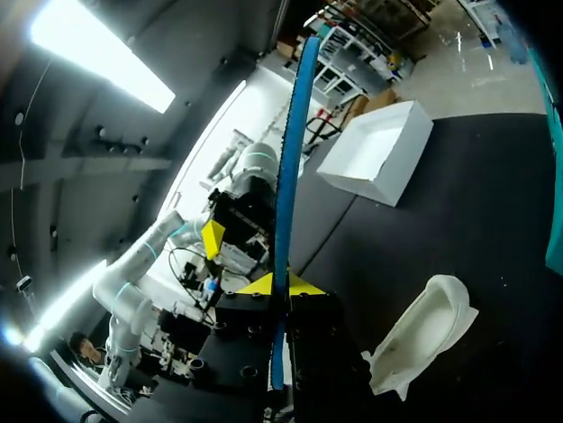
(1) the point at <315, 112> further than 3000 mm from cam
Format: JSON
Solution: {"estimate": true}
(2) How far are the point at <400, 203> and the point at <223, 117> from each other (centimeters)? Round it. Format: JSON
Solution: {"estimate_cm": 491}
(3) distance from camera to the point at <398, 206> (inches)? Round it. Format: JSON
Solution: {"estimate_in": 16}
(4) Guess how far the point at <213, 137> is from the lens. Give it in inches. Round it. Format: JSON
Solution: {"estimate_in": 173}
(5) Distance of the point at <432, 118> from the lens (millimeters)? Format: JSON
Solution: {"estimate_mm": 1295}
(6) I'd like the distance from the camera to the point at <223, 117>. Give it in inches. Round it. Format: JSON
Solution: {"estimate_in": 170}
